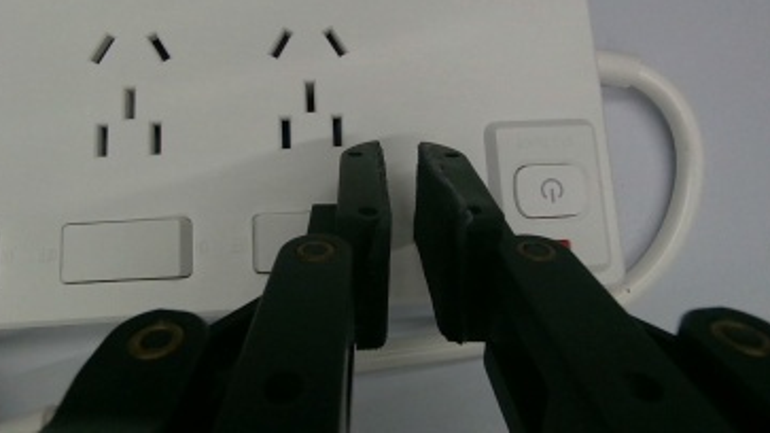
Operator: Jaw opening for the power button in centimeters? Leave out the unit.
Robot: 1.8
